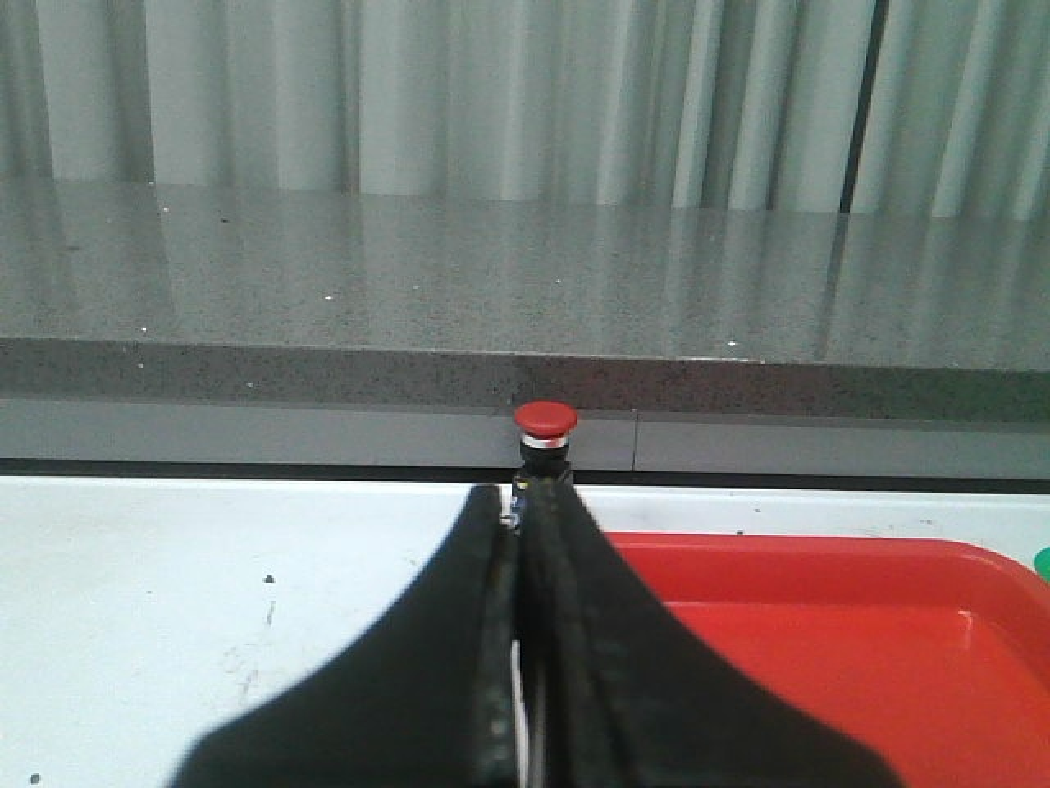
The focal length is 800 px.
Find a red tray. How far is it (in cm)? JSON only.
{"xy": [909, 644], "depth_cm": 41.0}
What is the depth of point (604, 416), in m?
0.55
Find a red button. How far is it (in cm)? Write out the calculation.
Location: (542, 417)
Edge pixels: (515, 419), (578, 419)
Size in pixels = 578 − 515 = 63 px
Real size ≈ 3.7 cm
Distance from the camera = focal length × real size / size in pixels = 800 × 3.7 / 63 = 47.0 cm
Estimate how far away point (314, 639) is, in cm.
39.8
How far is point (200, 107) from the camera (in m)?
1.06
